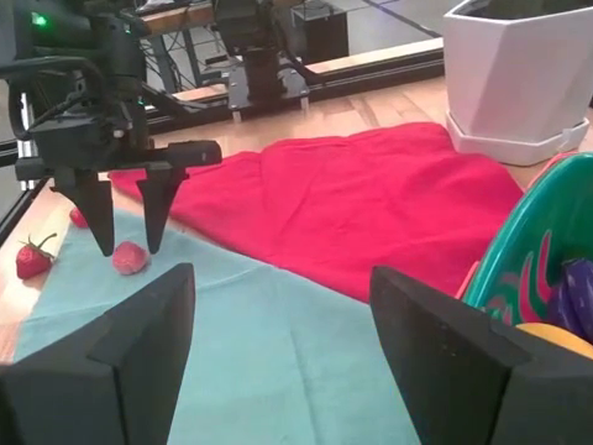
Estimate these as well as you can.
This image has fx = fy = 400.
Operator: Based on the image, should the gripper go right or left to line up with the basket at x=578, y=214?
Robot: Right.
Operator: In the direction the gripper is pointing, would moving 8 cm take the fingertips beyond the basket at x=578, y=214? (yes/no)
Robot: No.
